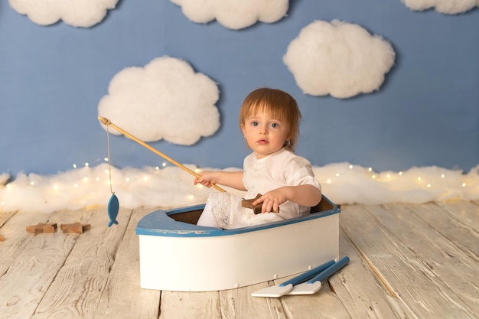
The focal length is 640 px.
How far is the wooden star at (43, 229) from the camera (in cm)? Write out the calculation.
Edges: (26, 229), (57, 226)
Physical span ≈ 9.9 cm
Span in pixels = √((57 − 26)² + (229 − 226)²) = 31 px
Distance = focal length × physical span ÷ span in pixels = 640 × 9.9 ÷ 31 = 204.4 cm
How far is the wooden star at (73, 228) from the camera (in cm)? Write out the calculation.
Edges: (60, 228), (90, 228)
Physical span ≈ 9.6 cm
Span in pixels = 90 − 60 = 30 px
Distance = focal length × physical span ÷ span in pixels = 640 × 9.6 ÷ 30 = 204.8 cm
